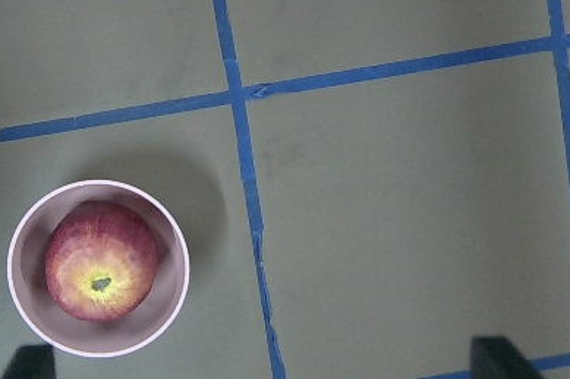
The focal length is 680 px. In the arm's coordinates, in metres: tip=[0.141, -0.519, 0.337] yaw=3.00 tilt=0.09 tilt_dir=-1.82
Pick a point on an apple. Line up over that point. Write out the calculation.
Apple: pixel (103, 255)
Where the gripper would land: (225, 184)
Error right in the picture ≈ -0.080 m
Error up in the picture ≈ -0.038 m
Picture right, in the arm's axes = (cos(yaw), sin(yaw)) = (cos(3.00), sin(3.00)) = (-0.990, 0.141)
Picture up, in the arm's axes = (-sin(yaw), cos(yaw)) = (-0.141, -0.990)
Move = error right * picture right + error up * picture up = -0.080 * (-0.990, 0.141) + (-0.038) * (-0.141, -0.990) = (0.085, 0.026) m
New position = tip + move = (0.141, -0.519) + (0.085, 0.026) = (0.226, -0.493) m
Distance to move = sqrt(0.085^2 + 0.026^2) = 0.089 m
Lined up already (within 0.02 m)? 0.089 >= 0.02, so no
